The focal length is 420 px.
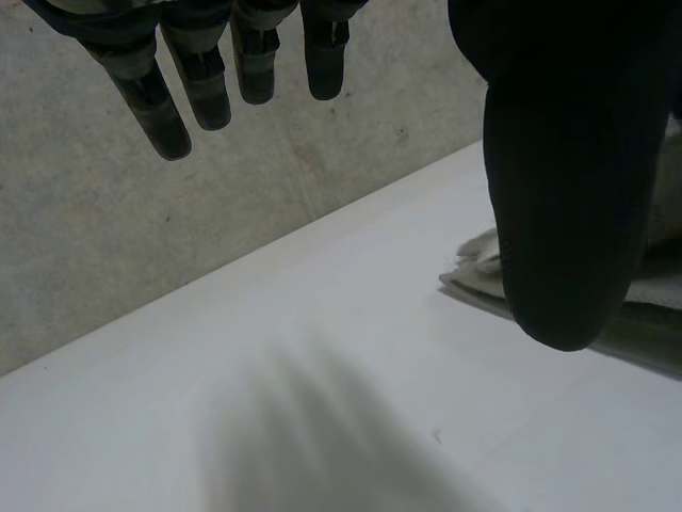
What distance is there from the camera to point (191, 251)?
2.088ft

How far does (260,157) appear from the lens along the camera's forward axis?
2.149 feet

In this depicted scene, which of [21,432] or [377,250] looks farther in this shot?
[377,250]

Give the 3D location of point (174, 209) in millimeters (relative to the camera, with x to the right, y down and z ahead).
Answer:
(-248, -74, 617)

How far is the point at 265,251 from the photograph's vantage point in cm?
65.1

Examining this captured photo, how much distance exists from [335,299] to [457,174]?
1.175ft

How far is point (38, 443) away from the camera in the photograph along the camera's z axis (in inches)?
13.39

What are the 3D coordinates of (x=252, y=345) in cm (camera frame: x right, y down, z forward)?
(-8.5, 8.1, 39.6)

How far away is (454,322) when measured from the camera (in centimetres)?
31.8

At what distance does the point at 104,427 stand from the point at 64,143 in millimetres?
401

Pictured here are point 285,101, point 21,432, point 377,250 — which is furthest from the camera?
point 285,101

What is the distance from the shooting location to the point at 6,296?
1.806ft

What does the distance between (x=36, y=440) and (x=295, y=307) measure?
249 millimetres

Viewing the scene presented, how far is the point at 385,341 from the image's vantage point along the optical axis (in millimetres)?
329

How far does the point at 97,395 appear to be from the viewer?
39.4cm

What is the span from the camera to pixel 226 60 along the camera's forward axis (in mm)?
606

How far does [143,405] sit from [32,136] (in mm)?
408

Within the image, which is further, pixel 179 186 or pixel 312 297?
pixel 179 186

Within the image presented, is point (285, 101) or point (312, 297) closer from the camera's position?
point (312, 297)

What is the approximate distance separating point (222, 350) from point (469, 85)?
67.4 cm

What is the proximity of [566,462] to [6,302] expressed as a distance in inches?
25.94

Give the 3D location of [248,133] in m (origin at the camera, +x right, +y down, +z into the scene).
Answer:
(-0.143, -0.193, 0.642)

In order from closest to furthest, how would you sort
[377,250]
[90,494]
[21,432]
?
[90,494] → [21,432] → [377,250]
